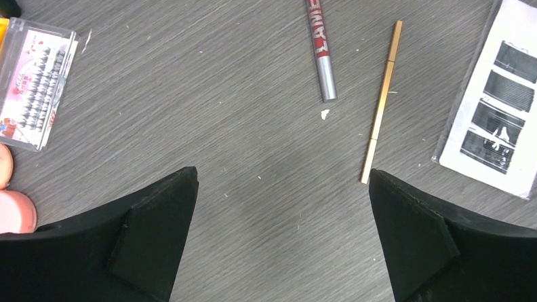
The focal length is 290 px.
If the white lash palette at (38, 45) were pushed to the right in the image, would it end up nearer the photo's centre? Yes.
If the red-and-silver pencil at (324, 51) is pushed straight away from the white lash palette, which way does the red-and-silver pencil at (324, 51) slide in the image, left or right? Right.
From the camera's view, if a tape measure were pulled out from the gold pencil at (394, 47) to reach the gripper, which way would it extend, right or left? Left.
